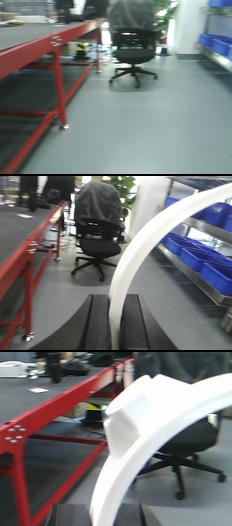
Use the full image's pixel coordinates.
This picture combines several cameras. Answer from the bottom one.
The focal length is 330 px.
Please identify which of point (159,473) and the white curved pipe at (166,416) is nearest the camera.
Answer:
The white curved pipe at (166,416) is closest.
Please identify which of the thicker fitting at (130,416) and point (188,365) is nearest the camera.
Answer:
The thicker fitting at (130,416) is closest.
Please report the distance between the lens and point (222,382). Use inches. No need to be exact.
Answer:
It's roughly 4 in from the lens.
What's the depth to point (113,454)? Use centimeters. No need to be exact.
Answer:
About 11 cm.
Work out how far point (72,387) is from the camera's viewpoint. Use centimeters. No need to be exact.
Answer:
It's roughly 184 cm from the lens.
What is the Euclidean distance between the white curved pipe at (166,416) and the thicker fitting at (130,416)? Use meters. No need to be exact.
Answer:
Around 0.01 m, point to point.
